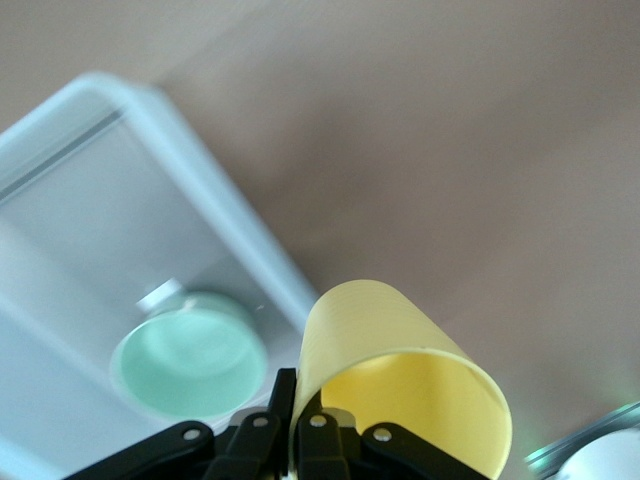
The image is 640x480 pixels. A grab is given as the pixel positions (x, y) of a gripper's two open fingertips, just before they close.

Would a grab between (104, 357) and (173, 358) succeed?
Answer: Yes

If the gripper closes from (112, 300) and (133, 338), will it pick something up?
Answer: No

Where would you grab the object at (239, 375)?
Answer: [[102, 360], [177, 358]]

